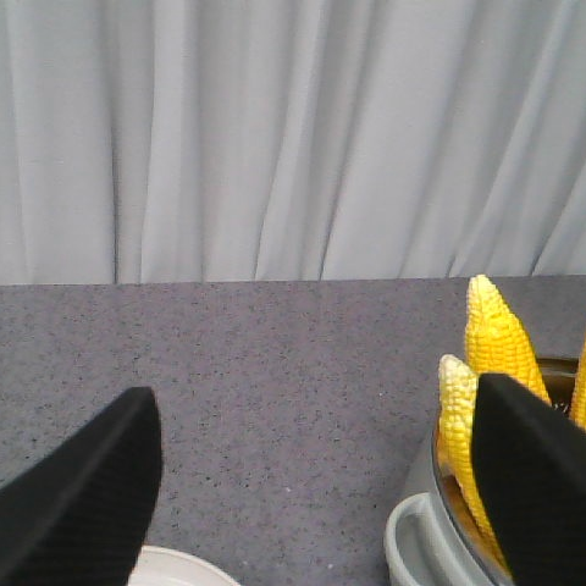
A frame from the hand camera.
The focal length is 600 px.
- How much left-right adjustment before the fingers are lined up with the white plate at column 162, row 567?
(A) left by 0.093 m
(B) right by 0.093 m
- A
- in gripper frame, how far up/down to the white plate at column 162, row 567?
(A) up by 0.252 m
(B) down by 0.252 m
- B
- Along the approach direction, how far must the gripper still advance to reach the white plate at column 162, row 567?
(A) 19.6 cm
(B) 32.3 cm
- A
